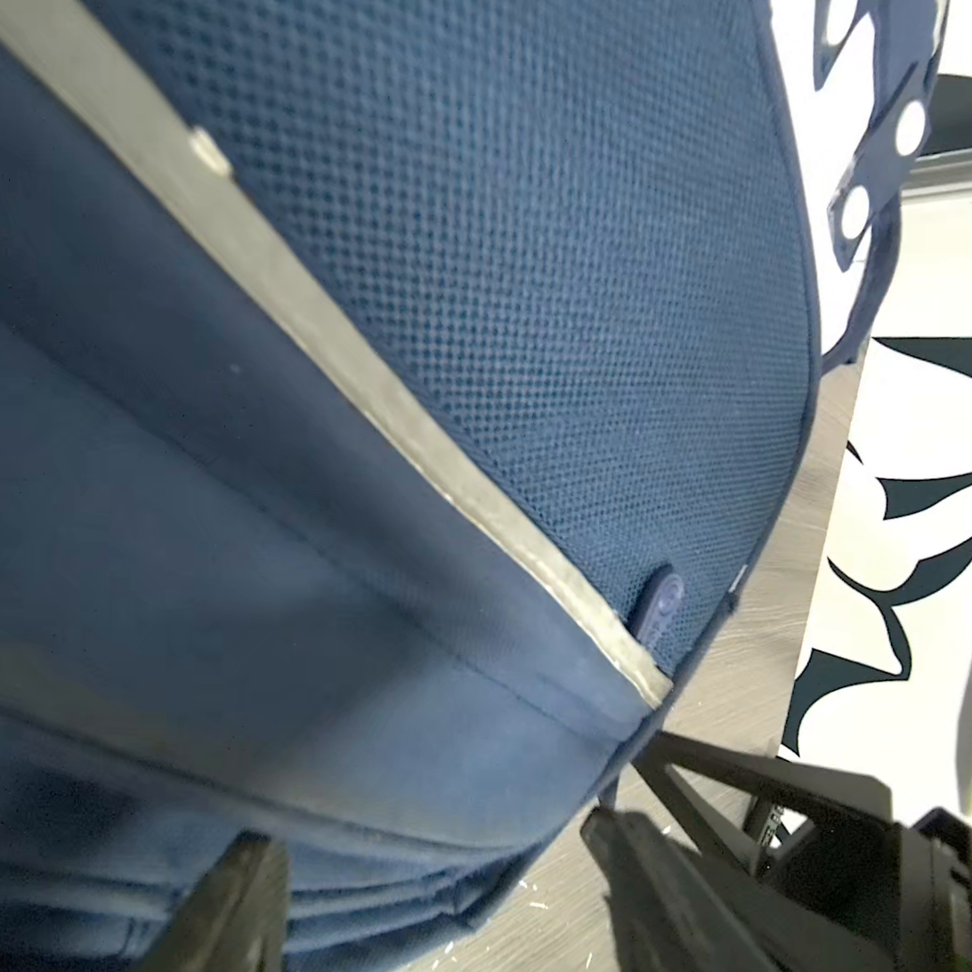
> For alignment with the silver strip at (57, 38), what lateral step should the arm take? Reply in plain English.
The horizontal offset in the image from the tool tip to the silver strip at (57, 38) is 3.4 cm to the left.
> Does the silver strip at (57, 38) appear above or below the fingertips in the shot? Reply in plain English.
The silver strip at (57, 38) appears above the fingertips in the shot.
